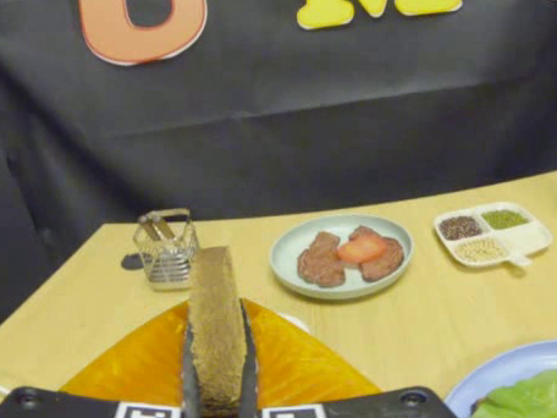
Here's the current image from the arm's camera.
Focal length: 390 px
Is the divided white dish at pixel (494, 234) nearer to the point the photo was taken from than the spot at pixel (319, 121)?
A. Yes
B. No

A

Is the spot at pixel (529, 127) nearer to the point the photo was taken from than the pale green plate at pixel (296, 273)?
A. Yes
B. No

B

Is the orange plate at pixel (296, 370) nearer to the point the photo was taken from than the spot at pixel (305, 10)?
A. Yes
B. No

A

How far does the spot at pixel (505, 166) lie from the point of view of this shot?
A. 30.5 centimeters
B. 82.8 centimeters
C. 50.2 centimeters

B

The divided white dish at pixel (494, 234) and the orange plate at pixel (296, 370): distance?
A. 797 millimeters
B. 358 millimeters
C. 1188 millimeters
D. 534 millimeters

D

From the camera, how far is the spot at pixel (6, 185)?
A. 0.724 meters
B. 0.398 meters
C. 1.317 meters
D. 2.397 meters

A

